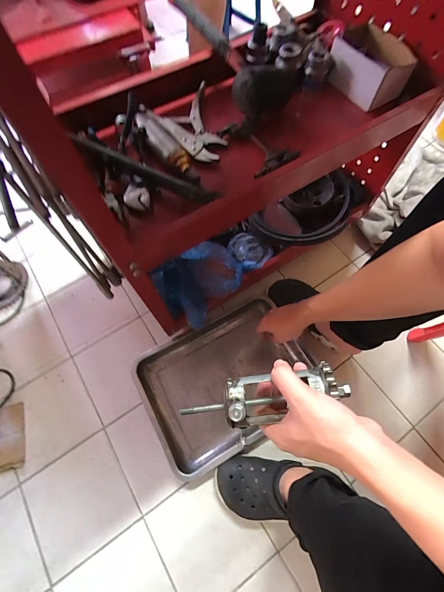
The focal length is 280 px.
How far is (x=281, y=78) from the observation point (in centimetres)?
50.1

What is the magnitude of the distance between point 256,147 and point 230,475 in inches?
25.14

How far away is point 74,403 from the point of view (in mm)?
658

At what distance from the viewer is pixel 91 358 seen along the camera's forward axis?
69.5 centimetres

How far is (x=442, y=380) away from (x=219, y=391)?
0.540 m

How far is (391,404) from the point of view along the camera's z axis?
669 millimetres

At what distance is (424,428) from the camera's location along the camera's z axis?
0.639m

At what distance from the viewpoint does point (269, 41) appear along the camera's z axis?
0.554 meters

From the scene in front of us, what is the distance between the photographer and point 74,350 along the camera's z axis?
0.699 m

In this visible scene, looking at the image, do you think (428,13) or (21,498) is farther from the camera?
(21,498)

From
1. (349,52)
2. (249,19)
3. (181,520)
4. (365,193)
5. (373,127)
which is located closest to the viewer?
(373,127)

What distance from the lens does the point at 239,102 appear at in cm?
51.1

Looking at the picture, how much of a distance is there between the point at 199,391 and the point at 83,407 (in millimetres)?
271

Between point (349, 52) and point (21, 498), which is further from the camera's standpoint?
point (21, 498)

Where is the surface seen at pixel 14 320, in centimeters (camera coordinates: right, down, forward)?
(-53.9, 6.3, 72.4)

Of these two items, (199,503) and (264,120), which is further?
(199,503)

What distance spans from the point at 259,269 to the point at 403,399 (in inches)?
18.37

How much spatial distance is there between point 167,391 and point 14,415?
0.348 metres

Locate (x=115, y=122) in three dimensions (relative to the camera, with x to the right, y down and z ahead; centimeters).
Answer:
(-20.0, -32.7, 52.7)

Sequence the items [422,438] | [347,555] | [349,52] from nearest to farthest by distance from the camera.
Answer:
[347,555] → [349,52] → [422,438]

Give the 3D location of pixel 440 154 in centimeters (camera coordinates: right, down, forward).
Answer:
(75.3, -48.9, 96.3)

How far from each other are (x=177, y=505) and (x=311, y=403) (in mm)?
515

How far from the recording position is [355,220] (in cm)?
81.8
